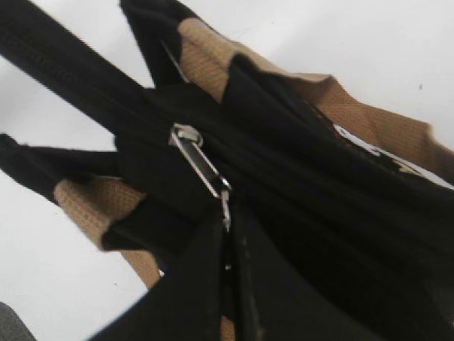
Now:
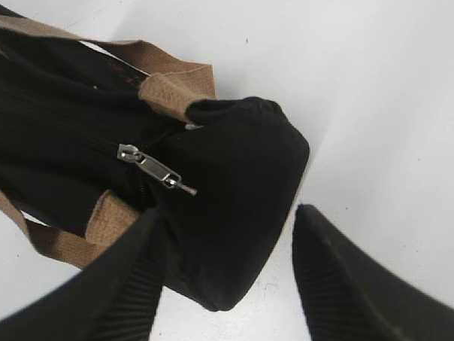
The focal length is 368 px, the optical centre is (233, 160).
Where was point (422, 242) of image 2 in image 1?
out of view
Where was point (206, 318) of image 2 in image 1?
out of view
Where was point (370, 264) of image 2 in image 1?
on the gripper
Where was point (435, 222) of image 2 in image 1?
out of view
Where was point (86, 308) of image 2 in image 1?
on the gripper
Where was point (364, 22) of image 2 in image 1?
out of view
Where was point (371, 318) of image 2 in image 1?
on the gripper
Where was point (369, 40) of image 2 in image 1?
out of view
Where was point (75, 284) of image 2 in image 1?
on the gripper
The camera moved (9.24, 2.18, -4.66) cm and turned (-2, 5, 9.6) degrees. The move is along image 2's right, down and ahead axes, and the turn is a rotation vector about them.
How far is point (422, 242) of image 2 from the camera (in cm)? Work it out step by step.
Same point in image 1: out of view, so can't triangulate
Depth by eye ≈ 31.2 cm
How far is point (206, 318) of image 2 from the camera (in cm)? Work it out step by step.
Same point in image 1: out of view, so can't triangulate
Depth by eye ≈ 33.4 cm
